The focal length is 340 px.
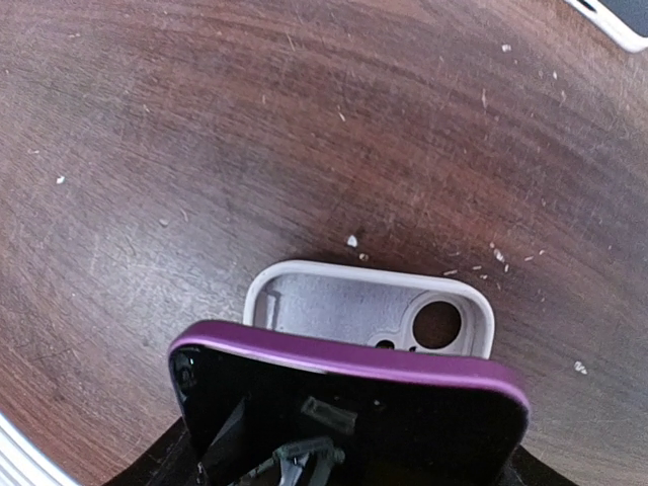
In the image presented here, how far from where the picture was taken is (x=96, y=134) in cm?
10.9

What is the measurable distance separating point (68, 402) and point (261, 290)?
11.8 centimetres

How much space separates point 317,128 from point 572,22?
11.8 centimetres

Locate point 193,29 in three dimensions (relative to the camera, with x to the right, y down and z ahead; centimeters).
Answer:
(-5.1, -7.9, 10.5)

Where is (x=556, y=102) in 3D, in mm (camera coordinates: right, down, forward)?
(83, -51, 100)

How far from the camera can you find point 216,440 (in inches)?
2.56

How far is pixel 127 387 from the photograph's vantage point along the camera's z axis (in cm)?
11.3

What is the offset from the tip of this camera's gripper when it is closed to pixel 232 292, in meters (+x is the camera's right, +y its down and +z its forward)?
(-0.033, -0.038, 0.017)

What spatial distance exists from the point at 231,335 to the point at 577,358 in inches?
4.94

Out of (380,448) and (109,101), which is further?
(109,101)

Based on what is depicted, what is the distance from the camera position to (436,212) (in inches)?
4.10

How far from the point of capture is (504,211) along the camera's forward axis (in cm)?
10.3

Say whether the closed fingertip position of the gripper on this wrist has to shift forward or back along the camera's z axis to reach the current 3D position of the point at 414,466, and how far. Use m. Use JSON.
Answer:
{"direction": "back", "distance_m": 0.031}

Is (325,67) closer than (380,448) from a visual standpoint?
No

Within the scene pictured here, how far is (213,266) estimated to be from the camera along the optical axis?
109 mm

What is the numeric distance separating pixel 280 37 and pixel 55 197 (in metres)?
0.11

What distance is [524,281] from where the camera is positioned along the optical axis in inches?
4.07

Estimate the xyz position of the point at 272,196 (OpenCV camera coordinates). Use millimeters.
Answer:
(-18, -14, 107)

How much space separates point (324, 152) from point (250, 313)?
0.06 m

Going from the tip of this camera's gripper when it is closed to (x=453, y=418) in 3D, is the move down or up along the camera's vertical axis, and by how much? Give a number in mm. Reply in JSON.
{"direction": "up", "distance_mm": 22}

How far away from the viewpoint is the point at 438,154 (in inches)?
4.06

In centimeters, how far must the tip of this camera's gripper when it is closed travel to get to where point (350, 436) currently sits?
3.5

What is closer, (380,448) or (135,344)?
(380,448)

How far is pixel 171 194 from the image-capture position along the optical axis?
108mm

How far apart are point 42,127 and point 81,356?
0.339ft
